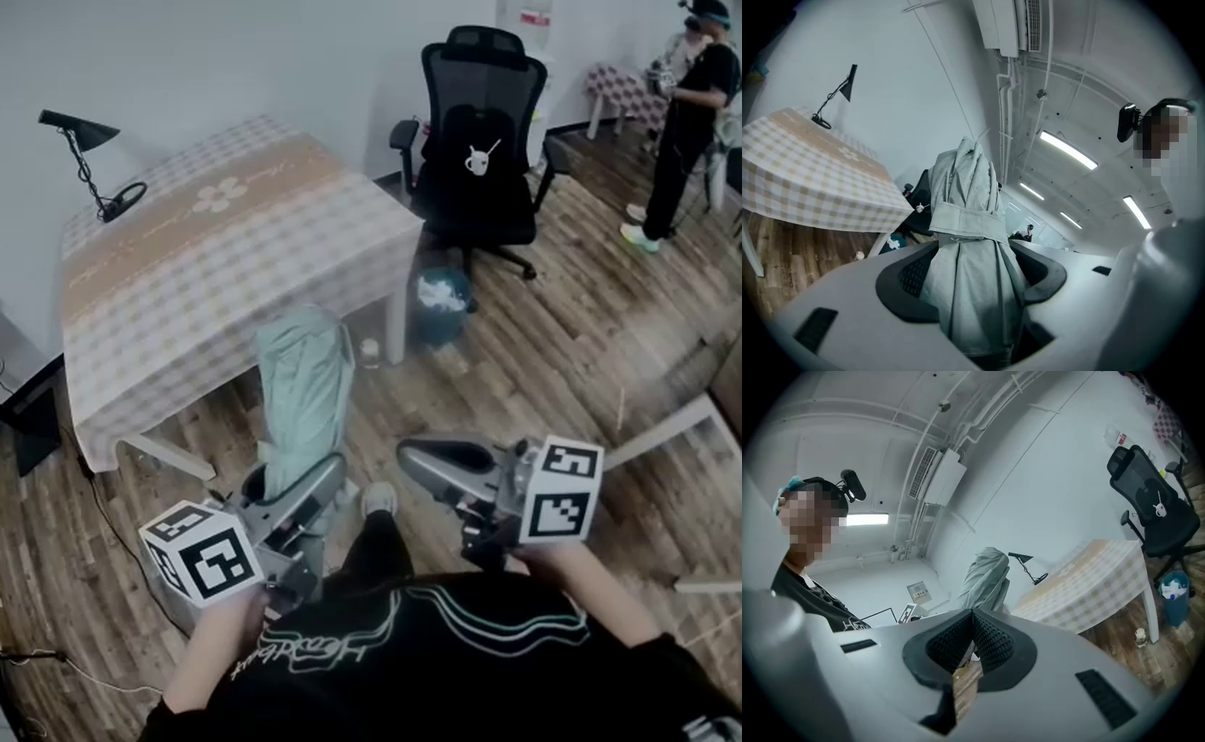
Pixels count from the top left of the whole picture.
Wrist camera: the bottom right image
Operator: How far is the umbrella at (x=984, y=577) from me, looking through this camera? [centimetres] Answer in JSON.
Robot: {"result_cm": 17.8}
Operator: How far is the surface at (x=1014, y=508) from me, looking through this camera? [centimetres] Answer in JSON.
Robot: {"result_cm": 150.5}
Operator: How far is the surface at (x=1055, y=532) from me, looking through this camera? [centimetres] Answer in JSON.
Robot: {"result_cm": 121.1}
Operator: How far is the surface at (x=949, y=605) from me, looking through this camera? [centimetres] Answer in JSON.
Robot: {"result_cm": 264.2}
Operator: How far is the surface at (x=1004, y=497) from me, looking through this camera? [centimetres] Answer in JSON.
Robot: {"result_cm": 156.6}
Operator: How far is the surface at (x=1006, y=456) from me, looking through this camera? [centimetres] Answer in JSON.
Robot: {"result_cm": 138.9}
